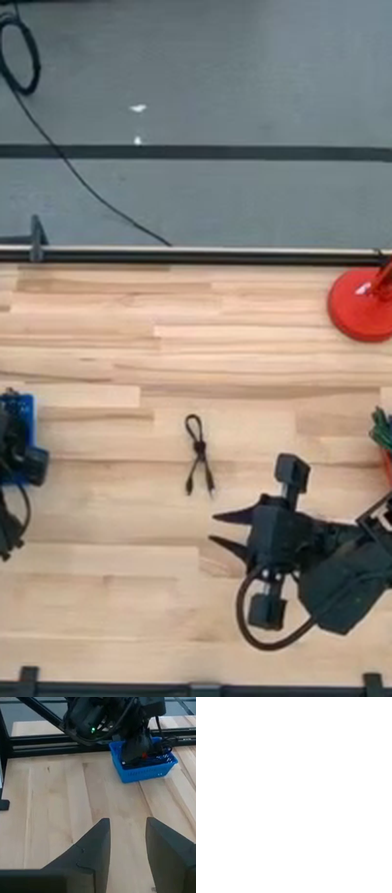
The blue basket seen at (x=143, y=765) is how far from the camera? 52.4 centimeters
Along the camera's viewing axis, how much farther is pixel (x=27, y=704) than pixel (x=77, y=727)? 11.9 centimeters
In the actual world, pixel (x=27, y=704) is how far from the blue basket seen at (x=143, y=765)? 30.9 centimeters
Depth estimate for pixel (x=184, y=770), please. 56.9 centimeters
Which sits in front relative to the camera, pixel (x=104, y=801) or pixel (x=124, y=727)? pixel (x=124, y=727)
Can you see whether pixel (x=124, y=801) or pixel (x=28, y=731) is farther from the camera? pixel (x=28, y=731)
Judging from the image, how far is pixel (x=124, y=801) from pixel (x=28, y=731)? 38.4 centimeters
